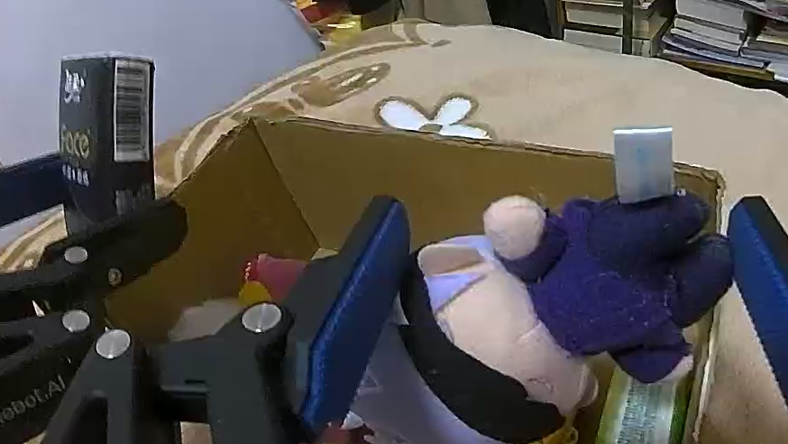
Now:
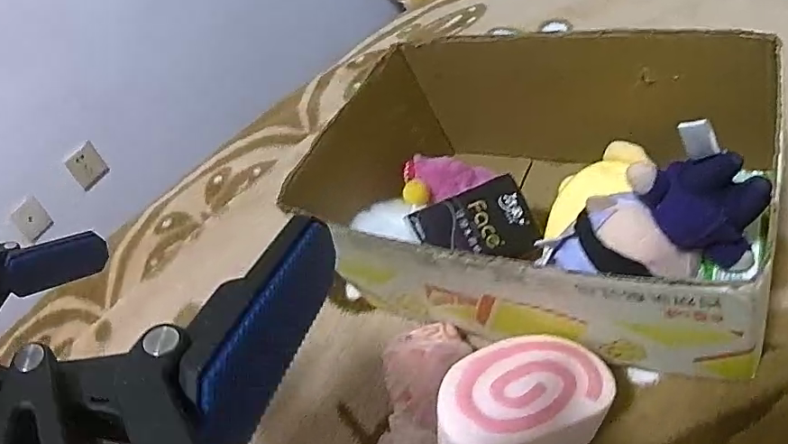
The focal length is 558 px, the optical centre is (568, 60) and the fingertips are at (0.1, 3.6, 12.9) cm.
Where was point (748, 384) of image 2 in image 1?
out of view
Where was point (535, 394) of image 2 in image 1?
out of view
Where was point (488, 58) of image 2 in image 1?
[355, 150]
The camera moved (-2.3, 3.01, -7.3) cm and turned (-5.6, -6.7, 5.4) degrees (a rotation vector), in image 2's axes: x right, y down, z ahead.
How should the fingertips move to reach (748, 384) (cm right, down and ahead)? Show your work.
Match in image 1: out of view, so can't triangulate
Depth by eye ≈ 23.3 cm
Right of the camera ≈ 9.0 cm
Down from the camera ≈ 16.2 cm
Offset = (right, down, depth) − fingertips = (9.0, 16.2, 23.3) − (0.1, 3.6, 12.9) = (8.9, 12.6, 10.4) cm
Between the fingers? no
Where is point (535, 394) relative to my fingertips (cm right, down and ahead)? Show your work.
Match in image 1: out of view, so can't triangulate
Depth by eye ≈ 20.6 cm
Right of the camera ≈ -1.4 cm
Down from the camera ≈ 14.2 cm
Offset = (right, down, depth) − fingertips = (-1.4, 14.2, 20.6) − (0.1, 3.6, 12.9) = (-1.5, 10.6, 7.7) cm
Between the fingers? no
